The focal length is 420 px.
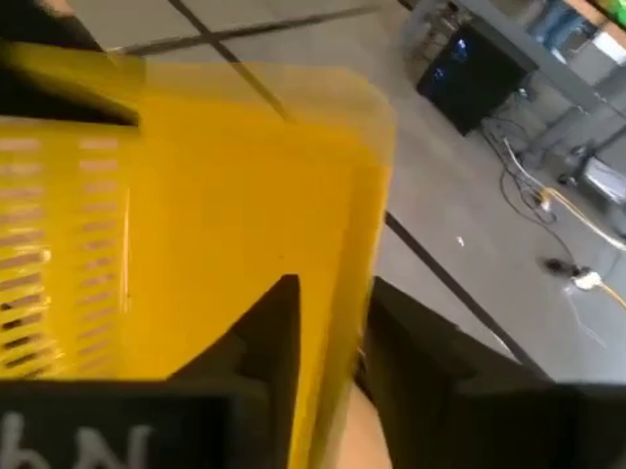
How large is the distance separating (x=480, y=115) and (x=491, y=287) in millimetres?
1058

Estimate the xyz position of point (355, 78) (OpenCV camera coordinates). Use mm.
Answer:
(231, -871, 2355)

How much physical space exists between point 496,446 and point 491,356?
20 mm

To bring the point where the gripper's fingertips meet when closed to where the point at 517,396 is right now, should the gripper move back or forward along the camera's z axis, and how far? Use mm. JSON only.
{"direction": "back", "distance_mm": 62}

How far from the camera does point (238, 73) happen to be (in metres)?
1.923

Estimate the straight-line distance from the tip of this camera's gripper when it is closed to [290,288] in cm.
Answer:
1.7

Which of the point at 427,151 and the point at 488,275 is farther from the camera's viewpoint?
the point at 427,151

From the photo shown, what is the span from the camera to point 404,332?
0.077m

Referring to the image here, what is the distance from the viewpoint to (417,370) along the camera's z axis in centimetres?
7.2

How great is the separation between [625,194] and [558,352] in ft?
4.712

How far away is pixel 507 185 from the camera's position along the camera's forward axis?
2434mm

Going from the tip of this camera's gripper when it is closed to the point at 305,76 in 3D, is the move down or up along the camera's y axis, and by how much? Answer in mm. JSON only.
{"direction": "up", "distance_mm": 834}

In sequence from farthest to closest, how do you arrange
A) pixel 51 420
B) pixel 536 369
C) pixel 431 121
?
pixel 431 121 > pixel 536 369 > pixel 51 420

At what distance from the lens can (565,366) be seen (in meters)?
1.839

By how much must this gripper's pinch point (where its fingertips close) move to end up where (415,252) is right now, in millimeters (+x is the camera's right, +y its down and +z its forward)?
(430, 57, 1721)

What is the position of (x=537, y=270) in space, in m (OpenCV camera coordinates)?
(1.096, 0.175, 2.127)

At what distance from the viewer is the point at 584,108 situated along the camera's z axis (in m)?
2.413

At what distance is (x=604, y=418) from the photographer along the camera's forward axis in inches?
1.46

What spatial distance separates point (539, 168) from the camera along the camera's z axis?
2.706 metres

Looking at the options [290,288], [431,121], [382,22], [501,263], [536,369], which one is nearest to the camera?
[290,288]

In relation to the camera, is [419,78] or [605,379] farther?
[419,78]

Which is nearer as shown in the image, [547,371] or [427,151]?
[547,371]

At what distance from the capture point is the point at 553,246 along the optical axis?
229.6 cm

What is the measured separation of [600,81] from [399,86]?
1.171 m

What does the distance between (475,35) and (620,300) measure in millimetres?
1590

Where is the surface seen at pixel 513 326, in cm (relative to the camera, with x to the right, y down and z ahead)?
(84.1, 38.9, 183.3)

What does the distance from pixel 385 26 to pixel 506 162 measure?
121.7 centimetres
